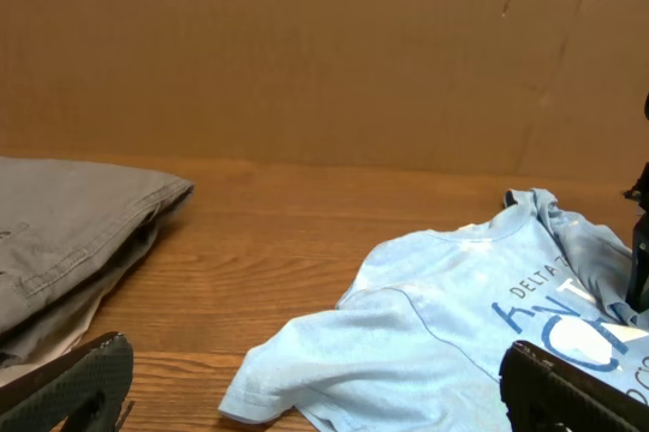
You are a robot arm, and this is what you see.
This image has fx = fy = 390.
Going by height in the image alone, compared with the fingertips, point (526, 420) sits lower.
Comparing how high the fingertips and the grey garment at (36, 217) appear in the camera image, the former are lower.
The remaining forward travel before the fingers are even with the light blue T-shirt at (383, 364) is 13.7 cm.
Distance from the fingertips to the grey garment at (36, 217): 31.0 cm.
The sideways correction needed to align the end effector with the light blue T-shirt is 4.6 cm to the right.
